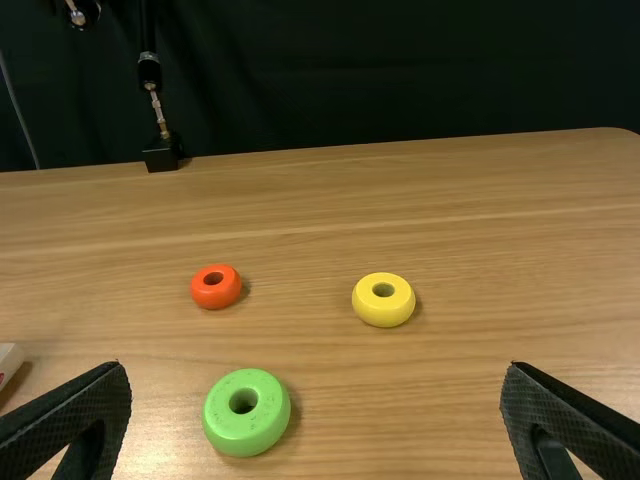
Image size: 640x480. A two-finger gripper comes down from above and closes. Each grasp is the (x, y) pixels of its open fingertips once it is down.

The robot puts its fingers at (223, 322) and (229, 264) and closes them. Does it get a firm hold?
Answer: Yes

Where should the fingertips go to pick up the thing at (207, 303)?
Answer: [[181, 303], [254, 281]]

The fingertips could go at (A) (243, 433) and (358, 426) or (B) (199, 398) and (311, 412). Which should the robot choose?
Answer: B

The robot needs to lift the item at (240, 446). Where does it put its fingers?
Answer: [[189, 442], [304, 394]]

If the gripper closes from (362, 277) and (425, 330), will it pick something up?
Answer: Yes

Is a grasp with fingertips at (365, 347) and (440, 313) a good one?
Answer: No

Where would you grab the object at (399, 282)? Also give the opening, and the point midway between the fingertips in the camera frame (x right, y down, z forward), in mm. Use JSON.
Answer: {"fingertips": [[338, 303], [427, 309]], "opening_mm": 70, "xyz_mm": [55, 51, 309]}

